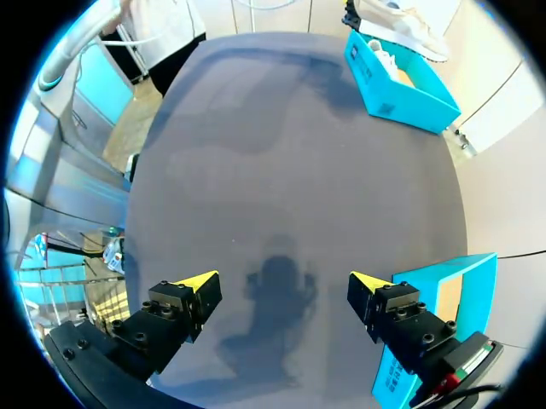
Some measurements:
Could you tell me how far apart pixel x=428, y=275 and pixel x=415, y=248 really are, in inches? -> 3.4 in
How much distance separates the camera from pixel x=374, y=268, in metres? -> 0.322 m
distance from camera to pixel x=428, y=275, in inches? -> 12.2 in
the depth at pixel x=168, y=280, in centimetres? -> 30.8 cm
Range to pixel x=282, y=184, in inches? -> 14.0 in
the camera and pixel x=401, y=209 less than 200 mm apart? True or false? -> false
